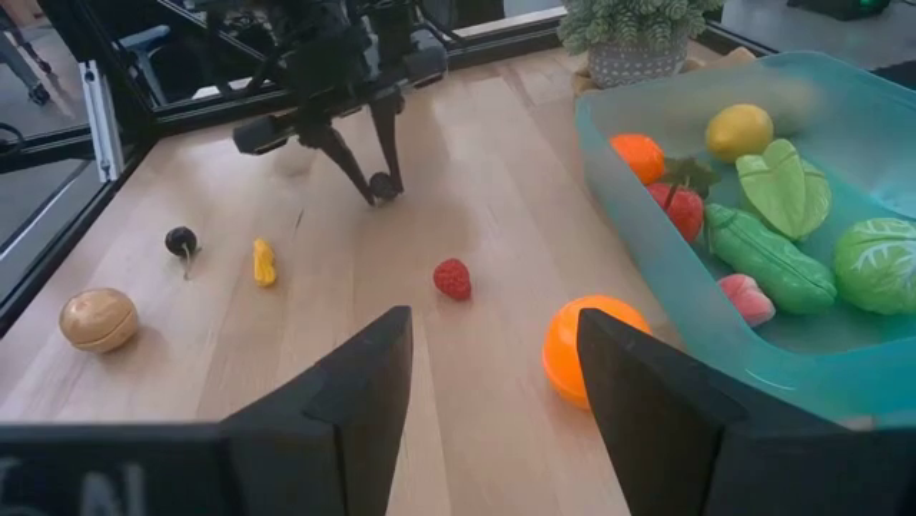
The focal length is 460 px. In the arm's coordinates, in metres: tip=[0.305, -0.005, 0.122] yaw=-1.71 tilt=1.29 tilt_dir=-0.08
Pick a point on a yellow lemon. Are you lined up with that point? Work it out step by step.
Yellow lemon: at (739, 129)
Going straight down, the gripper lands: below the picture
Error right in the picture ≈ 0.185 m
Error up in the picture ≈ 0.252 m
Picture right, in the arm's axes = (cos(yaw), sin(yaw)) = (cos(-1.71), sin(-1.71)) = (-0.139, -0.990)
Picture up, in the arm's axes = (-sin(yaw), cos(yaw)) = (0.990, -0.139)
Move = error right × picture right + error up × picture up = 0.185 × (-0.139, -0.990) + 0.252 × (0.990, -0.139) = (0.224, -0.218) m
New position = tip + move = (0.305, -0.005) + (0.224, -0.218) = (0.529, -0.223) m
Distance to move = √(0.224² + (-0.218)²) = 0.313 m
Lined up (within 0.02 m)? 0.313 ≥ 0.02, so no
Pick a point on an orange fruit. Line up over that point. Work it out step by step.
Orange fruit: at (561, 353)
Going straight down, the gripper lands: below the picture
Error right in the picture ≈ 0.023 m
Error up in the picture ≈ 0.076 m
Picture right, in the arm's axes = (cos(yaw), sin(yaw)) = (cos(-1.71), sin(-1.71)) = (-0.139, -0.990)
Picture up, in the arm's axes = (-sin(yaw), cos(yaw)) = (0.990, -0.139)
Move = error right × picture right + error up × picture up = 0.023 × (-0.139, -0.990) + 0.076 × (0.990, -0.139) = (0.072, -0.033) m
New position = tip + move = (0.305, -0.005) + (0.072, -0.033) = (0.377, -0.038) m
Distance to move = √(0.072² + (-0.033)²) = 0.079 m
Lined up before the move (within 0.02 m)? 0.079 ≥ 0.02, so no
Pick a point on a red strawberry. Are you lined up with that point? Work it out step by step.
Red strawberry: at (450, 274)
Going straight down, the gripper lands: below the picture
Error right in the picture ≈ -0.036 m
Error up in the picture ≈ 0.158 m
Picture right, in the arm's axes = (cos(yaw), sin(yaw)) = (cos(-1.71), sin(-1.71)) = (-0.139, -0.990)
Picture up, in the arm's axes = (-sin(yaw), cos(yaw)) = (0.990, -0.139)
Move = error right × picture right + error up × picture up = -0.036 × (-0.139, -0.990) + 0.158 × (0.990, -0.139) = (0.161, 0.014) m
New position = tip + move = (0.305, -0.005) + (0.161, 0.014) = (0.466, 0.009) m
Distance to move = √(0.161² + 0.014²) = 0.162 m
Lined up (within 0.02 m)? 0.162 ≥ 0.02, so no
